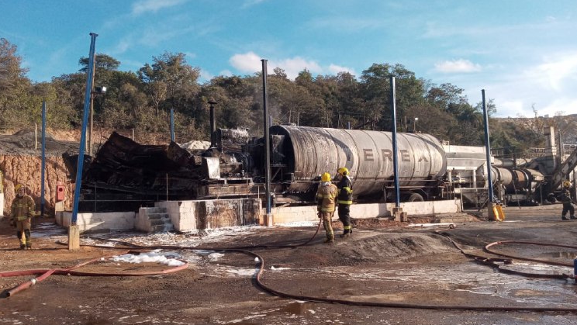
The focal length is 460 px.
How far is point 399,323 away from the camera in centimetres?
478

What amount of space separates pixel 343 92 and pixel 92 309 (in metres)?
48.8

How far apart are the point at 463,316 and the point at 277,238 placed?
6456 millimetres

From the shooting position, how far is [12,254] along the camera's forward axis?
9969mm

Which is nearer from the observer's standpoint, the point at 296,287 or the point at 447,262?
the point at 296,287

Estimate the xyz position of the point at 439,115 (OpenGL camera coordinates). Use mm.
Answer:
(15928, 4997, -48211)

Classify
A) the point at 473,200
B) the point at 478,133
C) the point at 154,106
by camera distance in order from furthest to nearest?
the point at 478,133 > the point at 154,106 > the point at 473,200

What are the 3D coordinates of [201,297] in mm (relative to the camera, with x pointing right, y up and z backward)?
(-1163, -1798, -6111)

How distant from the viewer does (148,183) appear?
15755mm

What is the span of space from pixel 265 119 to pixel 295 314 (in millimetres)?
9433

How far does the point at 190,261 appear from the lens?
905 centimetres

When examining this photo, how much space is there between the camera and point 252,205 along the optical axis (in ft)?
45.9

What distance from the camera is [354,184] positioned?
696 inches

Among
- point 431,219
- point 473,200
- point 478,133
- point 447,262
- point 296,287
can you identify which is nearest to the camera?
point 296,287

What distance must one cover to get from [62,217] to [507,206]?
24.6m

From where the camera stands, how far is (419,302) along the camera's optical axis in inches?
223

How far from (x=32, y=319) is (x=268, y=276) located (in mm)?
3587

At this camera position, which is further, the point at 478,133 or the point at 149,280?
the point at 478,133

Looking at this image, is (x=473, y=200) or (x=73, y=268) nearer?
(x=73, y=268)

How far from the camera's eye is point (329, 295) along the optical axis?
608 cm

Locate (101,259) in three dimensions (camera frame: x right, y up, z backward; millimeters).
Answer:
(-3668, -1898, -8988)

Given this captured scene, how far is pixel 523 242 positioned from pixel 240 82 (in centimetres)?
3595

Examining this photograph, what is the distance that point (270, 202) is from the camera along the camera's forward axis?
14.2 metres
